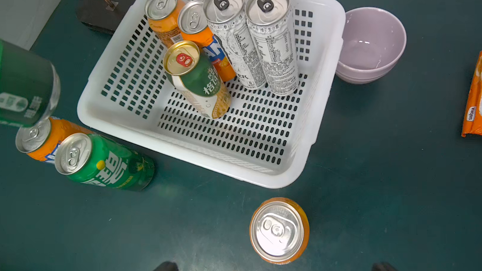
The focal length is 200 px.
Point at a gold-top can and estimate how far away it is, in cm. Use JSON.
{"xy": [279, 231], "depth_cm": 20.5}
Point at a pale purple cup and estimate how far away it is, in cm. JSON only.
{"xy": [375, 32], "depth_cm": 34.2}
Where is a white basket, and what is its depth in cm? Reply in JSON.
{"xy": [253, 145], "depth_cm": 35.8}
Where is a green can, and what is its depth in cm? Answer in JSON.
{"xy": [96, 161], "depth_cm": 27.0}
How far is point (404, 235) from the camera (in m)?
0.29
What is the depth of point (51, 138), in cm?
28.4
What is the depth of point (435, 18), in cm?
38.0
